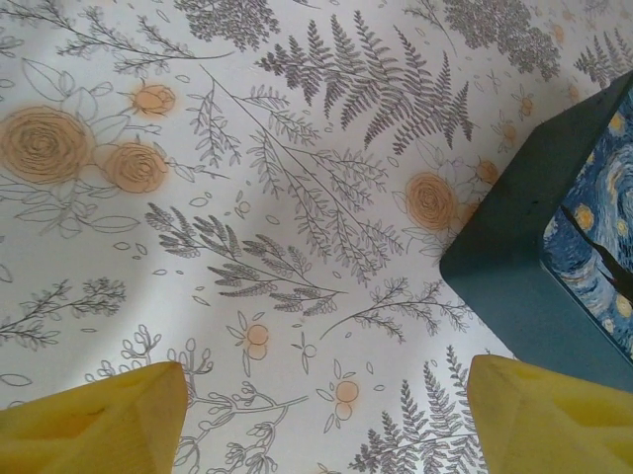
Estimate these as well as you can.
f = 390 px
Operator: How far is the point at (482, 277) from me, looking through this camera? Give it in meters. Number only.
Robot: 0.213
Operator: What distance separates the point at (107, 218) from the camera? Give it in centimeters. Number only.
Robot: 18.4
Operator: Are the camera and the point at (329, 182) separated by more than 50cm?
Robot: Nope.
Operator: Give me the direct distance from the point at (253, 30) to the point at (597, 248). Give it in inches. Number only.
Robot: 8.9
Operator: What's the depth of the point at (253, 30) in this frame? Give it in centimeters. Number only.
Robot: 23.2
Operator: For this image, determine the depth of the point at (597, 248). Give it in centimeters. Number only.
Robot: 18.8
